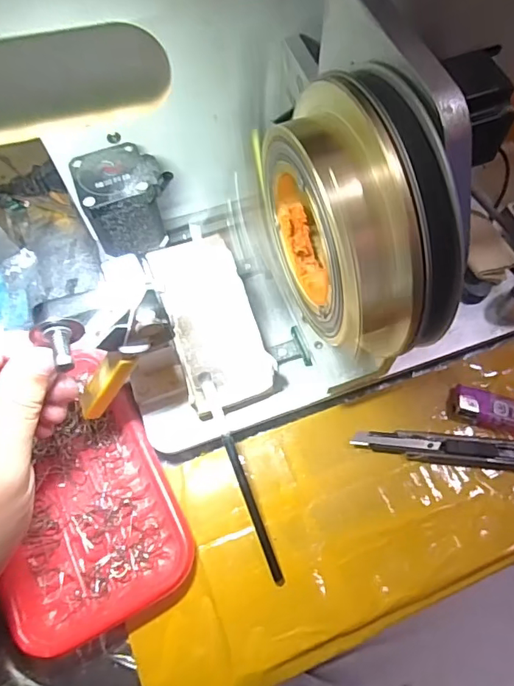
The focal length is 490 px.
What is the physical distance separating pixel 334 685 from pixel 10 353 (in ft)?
1.276

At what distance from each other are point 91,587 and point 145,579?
0.105 feet

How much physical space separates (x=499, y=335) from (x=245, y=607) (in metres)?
0.242

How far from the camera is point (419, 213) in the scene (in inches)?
6.39

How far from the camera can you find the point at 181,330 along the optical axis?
13.21 inches

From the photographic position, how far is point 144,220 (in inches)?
11.64

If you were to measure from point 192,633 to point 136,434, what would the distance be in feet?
0.390

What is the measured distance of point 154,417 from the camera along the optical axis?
1.030ft

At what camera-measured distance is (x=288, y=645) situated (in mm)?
274

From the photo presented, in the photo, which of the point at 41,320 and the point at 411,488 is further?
the point at 411,488

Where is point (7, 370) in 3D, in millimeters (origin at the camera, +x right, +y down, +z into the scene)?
(-113, 12, 222)

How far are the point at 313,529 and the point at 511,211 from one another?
0.274 m

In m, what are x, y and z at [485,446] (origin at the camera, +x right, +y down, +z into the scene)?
(0.144, 0.066, 0.309)

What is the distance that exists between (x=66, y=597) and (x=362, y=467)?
0.635 ft

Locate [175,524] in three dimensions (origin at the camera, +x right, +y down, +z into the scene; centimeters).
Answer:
(-4.8, 10.7, 28.8)

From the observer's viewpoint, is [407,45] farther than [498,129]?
No

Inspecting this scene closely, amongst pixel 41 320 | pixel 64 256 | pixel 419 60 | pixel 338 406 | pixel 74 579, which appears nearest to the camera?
pixel 419 60

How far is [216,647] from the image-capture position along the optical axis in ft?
0.899

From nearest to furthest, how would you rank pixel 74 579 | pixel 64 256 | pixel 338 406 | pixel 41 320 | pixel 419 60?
1. pixel 419 60
2. pixel 41 320
3. pixel 74 579
4. pixel 338 406
5. pixel 64 256

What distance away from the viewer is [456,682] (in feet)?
1.300

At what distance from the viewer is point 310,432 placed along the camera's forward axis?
0.324 m

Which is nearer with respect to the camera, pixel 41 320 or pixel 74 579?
pixel 41 320

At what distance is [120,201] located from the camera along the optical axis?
10.90 inches
